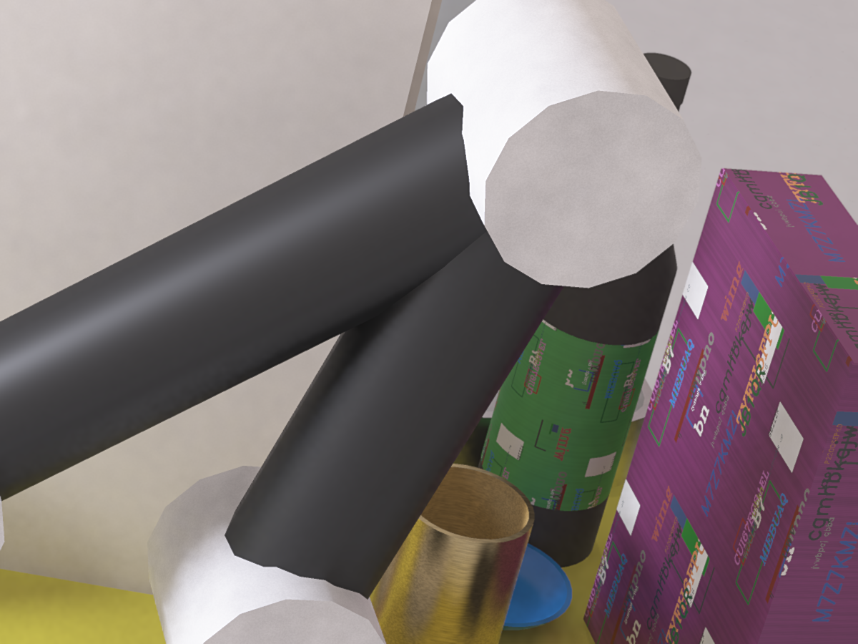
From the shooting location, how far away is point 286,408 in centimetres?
164.6

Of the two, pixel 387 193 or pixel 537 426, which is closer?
pixel 387 193

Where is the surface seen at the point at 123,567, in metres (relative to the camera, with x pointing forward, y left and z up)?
(1.694, 0.162, -0.130)

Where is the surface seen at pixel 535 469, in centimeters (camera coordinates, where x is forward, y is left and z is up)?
(177.7, -5.9, -8.2)

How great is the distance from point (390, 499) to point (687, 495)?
24.5cm

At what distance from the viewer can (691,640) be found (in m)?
1.638

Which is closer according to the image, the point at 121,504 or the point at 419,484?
the point at 419,484

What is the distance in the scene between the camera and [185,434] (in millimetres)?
1653

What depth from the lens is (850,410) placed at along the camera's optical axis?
1.500 m

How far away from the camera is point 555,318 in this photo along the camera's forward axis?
173.6 centimetres

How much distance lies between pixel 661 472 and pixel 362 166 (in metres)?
0.348

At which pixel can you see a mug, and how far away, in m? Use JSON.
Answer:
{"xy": [457, 563], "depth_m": 1.622}

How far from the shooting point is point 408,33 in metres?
1.540

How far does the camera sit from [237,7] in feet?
5.022

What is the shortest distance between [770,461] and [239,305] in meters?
0.300

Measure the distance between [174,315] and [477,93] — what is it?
0.550 feet

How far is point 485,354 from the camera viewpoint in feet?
4.683

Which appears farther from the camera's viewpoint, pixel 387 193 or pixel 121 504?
pixel 121 504
